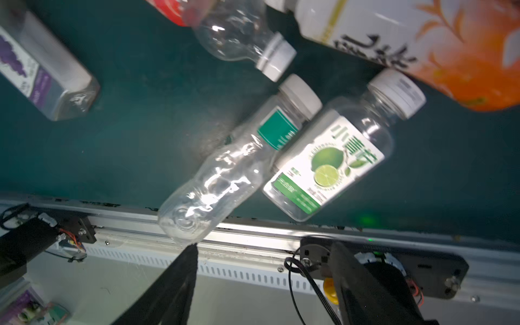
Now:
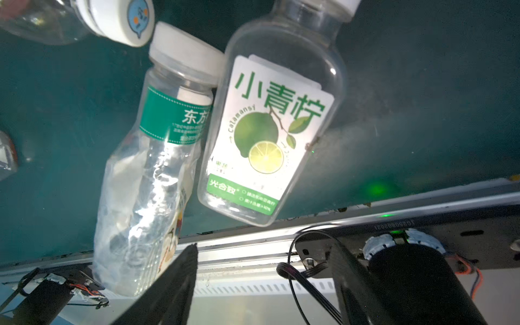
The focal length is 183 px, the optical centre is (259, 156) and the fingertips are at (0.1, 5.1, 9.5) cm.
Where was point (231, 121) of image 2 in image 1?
[316, 147]
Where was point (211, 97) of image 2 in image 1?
[301, 126]
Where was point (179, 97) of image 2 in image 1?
[290, 121]
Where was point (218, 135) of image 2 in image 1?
[301, 152]
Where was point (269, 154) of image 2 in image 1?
[329, 174]
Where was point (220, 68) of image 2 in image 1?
[316, 111]
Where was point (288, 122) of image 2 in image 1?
[351, 160]
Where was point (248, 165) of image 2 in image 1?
[312, 176]
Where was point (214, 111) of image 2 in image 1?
[306, 137]
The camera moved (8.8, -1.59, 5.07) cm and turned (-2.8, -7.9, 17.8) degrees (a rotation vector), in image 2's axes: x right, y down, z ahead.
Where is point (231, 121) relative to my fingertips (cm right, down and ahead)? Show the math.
Match in image 1: (316, 147)
Lens distortion: small
Without the rotation = (316, 147) rotated by (2.8, 7.9, -17.8) degrees = (338, 115)
Shift in x = 338 - 231 = 107 px
Pixels from centre = 338 - 259 = 79 px
Depth = (focal length * move right - pixels from centre * move ahead) / shift = (183 * 8.8 - 79 * 5.07) / 107 = (1610.4 - 400.53) / 107 = 1209.87 / 107 = 11.3 cm
Right of the camera: about -1.7 cm
Down from the camera: about -2.0 cm
Offset = (right, down, depth) - fingertips = (-1.7, -2.0, 11.3) - (0.1, 5.1, 9.5) = (-1.8, -7.1, 1.8) cm
Between the fingers? no
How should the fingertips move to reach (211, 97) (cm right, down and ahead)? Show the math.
Match in image 1: (301, 126)
Lens distortion: small
Without the rotation = (301, 126) rotated by (2.8, 7.9, -17.8) degrees = (315, 99)
Shift in x = 315 - 211 = 104 px
Pixels from centre = 315 - 259 = 56 px
Depth = (focal length * move right - pixels from centre * move ahead) / shift = (183 * 8.8 - 56 * 5.07) / 104 = (1610.4 - 283.92) / 104 = 1326.48 / 104 = 12.8 cm
Right of the camera: about -3.4 cm
Down from the camera: about -3.8 cm
Offset = (right, down, depth) - fingertips = (-3.4, -3.8, 12.8) - (0.1, 5.1, 9.5) = (-3.5, -8.9, 3.3) cm
Between the fingers? no
